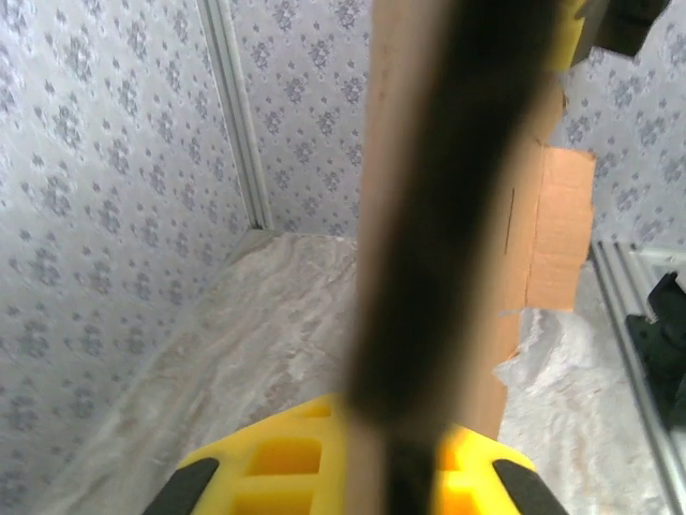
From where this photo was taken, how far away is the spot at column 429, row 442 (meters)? 0.070
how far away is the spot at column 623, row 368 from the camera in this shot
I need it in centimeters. 60.2
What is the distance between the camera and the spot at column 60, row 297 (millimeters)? 527
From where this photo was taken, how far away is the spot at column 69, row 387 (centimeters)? 55.1
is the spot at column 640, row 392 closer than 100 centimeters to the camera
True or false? true
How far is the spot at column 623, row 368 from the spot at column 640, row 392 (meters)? 0.040
